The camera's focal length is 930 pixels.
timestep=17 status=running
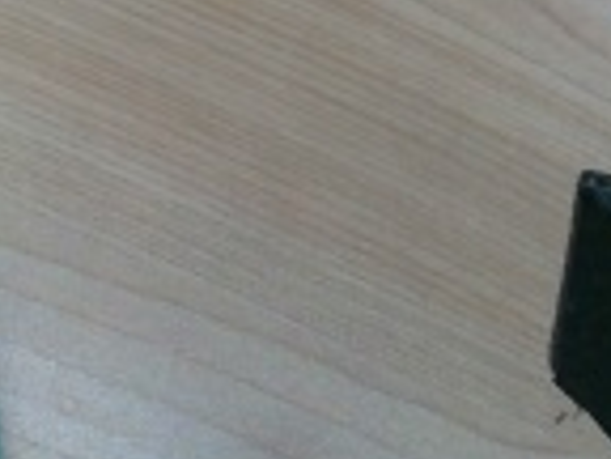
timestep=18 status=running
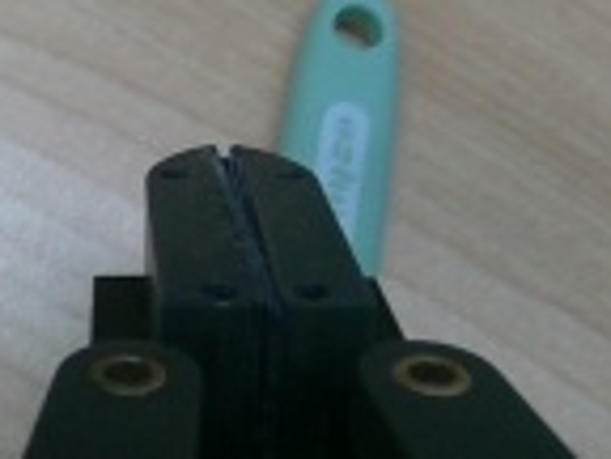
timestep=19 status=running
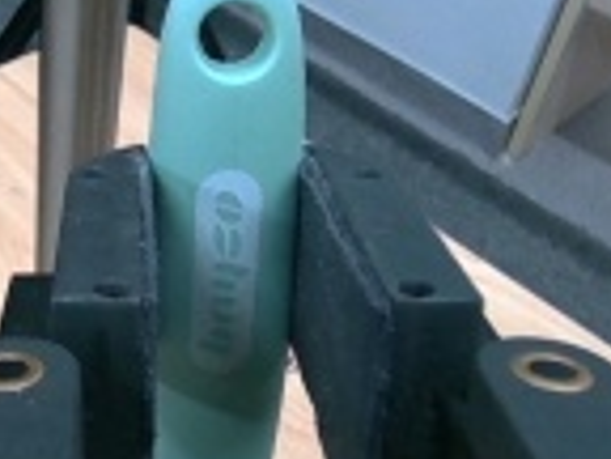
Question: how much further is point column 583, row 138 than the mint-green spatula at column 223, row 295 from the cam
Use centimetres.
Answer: ~172.3 centimeters

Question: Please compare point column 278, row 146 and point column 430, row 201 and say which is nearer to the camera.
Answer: point column 278, row 146

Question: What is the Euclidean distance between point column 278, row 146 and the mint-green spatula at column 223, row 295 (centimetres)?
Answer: ~1.9 centimeters

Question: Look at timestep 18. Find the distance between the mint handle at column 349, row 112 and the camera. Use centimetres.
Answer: ~14.5 centimeters

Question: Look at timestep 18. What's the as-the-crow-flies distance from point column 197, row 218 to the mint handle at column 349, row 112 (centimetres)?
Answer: ~5.9 centimeters

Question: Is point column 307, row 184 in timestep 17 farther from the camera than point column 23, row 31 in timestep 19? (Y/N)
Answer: N

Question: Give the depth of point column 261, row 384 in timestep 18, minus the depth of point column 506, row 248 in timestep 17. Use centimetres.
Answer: -10.7 centimeters

